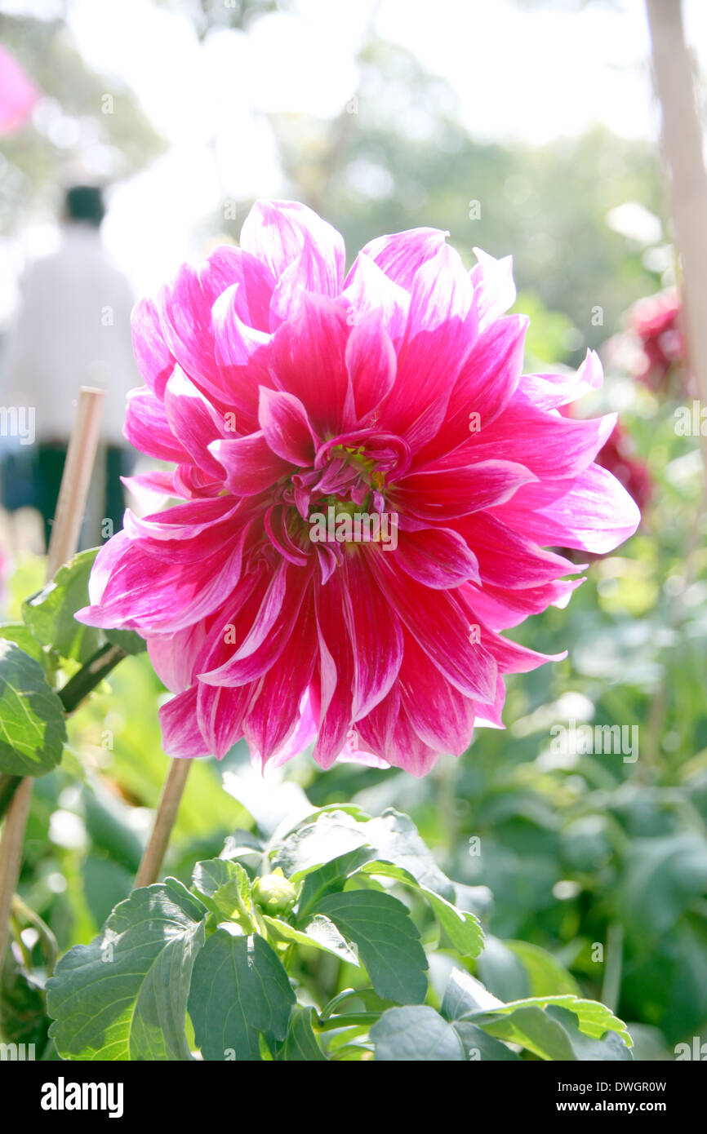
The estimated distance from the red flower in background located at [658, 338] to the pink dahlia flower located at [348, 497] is 100 centimeters.
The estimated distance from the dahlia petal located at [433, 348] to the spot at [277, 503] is 8 centimeters.
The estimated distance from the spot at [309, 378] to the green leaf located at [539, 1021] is 24 centimeters.
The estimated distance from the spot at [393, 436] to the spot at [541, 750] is 90 centimeters.
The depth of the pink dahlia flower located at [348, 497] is 53 centimeters.
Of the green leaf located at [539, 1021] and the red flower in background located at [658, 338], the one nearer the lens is the green leaf.
